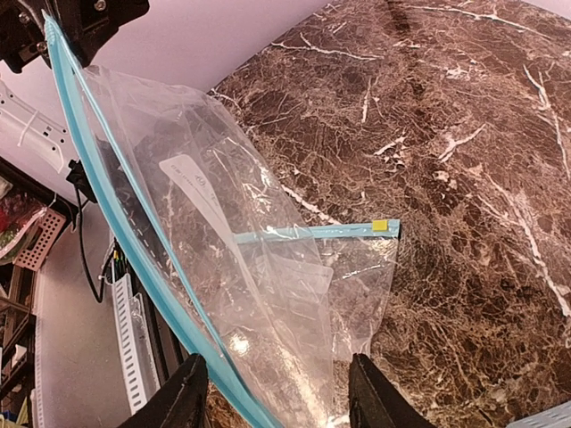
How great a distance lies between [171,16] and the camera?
19.73 inches

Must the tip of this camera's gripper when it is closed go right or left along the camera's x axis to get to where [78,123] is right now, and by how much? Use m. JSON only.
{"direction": "left", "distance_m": 0.064}

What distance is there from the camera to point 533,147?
0.728 feet

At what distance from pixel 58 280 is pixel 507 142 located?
85.4cm

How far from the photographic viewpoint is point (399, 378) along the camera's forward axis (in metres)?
0.20

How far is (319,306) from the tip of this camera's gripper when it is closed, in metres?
0.18

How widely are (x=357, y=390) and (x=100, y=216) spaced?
0.66 metres

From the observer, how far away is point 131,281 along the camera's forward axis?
1.399 ft

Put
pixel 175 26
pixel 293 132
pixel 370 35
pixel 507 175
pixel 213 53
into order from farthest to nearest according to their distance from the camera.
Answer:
pixel 213 53, pixel 175 26, pixel 370 35, pixel 293 132, pixel 507 175

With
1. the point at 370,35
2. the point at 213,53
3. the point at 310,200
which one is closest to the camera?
the point at 310,200

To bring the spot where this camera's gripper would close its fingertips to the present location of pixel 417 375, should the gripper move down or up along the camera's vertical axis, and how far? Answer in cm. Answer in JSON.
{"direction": "down", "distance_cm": 7.3}

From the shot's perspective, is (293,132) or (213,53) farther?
(213,53)

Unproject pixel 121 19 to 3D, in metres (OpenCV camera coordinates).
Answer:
(-0.093, -0.117, 0.141)

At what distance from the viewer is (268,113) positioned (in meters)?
0.45

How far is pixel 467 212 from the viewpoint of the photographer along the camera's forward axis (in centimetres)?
23.5

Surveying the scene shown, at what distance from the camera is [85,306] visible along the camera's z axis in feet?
1.54

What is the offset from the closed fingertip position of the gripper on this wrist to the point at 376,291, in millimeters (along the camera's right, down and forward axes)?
(84, 13, 154)

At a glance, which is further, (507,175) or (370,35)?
(370,35)

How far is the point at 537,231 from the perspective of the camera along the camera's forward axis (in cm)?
19.3

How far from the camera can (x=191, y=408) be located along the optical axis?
0.07m

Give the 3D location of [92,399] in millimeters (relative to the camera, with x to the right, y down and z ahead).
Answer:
(-286, 287, 354)

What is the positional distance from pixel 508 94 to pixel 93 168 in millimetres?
385

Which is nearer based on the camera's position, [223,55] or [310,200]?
[310,200]

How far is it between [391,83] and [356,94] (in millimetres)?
50

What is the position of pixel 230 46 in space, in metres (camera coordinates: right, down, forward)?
(-0.102, -0.368, 0.597)

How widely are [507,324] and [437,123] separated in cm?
21.6

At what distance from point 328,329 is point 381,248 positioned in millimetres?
86
